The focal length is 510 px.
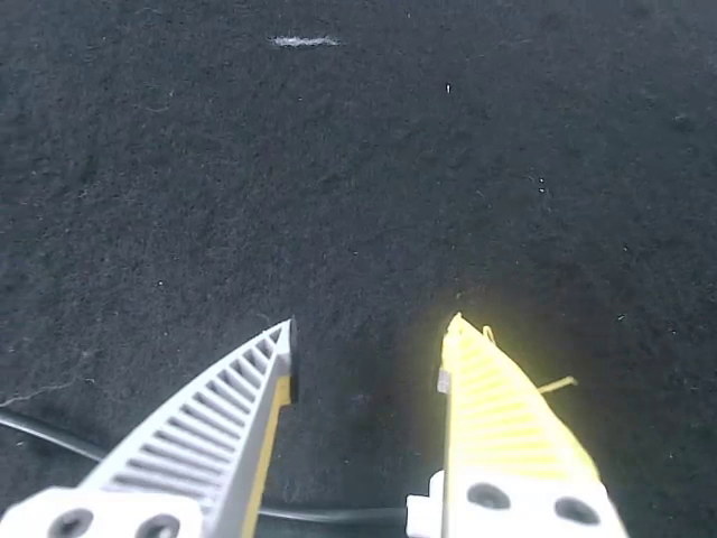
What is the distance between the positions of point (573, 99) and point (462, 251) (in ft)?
0.380

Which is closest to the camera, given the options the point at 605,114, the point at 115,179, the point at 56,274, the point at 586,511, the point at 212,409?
the point at 586,511

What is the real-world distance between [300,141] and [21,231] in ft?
0.410

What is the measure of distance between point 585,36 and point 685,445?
8.80 inches

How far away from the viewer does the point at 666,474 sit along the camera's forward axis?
6.76 inches

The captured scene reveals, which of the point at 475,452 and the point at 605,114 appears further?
the point at 605,114

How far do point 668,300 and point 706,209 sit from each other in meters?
0.057

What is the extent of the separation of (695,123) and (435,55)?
0.136 m

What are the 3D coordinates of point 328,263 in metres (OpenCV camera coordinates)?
(-0.007, 0.002, 0.208)

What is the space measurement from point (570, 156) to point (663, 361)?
102 mm

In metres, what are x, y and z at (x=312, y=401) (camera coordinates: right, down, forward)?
(-0.012, 0.050, 0.180)

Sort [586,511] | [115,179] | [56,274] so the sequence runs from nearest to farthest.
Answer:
1. [586,511]
2. [56,274]
3. [115,179]

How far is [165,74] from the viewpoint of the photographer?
26.3cm

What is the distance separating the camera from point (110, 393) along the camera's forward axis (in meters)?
0.179

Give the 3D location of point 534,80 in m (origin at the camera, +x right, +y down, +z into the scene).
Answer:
(0.100, -0.095, 0.270)

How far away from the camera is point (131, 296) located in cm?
19.8

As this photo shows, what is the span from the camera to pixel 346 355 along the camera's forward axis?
189 mm

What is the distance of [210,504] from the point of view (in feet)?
0.242

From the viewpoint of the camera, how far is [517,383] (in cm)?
10.8

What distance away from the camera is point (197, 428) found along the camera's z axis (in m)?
0.091

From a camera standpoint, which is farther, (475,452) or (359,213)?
(359,213)

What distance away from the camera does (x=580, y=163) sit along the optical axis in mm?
241
